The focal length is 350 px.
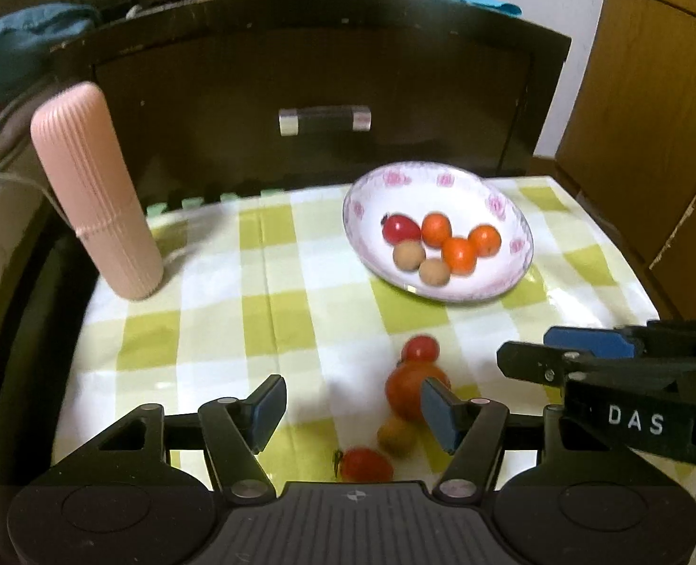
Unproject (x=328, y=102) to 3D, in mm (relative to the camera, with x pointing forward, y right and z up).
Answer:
(319, -20, 179)

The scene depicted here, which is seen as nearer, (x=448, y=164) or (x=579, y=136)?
(x=448, y=164)

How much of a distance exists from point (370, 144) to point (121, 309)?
0.30 m

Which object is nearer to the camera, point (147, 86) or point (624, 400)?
point (624, 400)

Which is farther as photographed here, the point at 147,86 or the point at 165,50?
the point at 147,86

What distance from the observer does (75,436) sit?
0.19 meters

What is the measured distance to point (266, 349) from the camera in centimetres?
26.1

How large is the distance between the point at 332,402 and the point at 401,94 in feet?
0.97

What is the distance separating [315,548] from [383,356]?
22.2 cm

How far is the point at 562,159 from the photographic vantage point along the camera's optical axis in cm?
84.2

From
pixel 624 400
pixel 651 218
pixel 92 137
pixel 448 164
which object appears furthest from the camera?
pixel 651 218

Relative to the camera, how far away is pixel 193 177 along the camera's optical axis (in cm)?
35.0

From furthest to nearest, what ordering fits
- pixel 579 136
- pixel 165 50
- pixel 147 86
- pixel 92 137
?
pixel 579 136 → pixel 147 86 → pixel 165 50 → pixel 92 137

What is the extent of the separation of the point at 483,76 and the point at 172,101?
31.6 cm

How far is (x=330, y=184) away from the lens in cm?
39.3

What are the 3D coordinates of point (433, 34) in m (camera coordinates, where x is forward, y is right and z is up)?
(0.274, 0.080, 0.241)

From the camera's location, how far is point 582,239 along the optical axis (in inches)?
13.48

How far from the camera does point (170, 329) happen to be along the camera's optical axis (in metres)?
0.26

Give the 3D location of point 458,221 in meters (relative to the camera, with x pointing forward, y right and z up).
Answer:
(0.353, 0.114, 0.064)

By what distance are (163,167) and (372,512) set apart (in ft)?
1.25

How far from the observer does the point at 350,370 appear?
25.5 centimetres

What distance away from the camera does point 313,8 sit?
240 millimetres

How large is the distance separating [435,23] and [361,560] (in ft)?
1.23
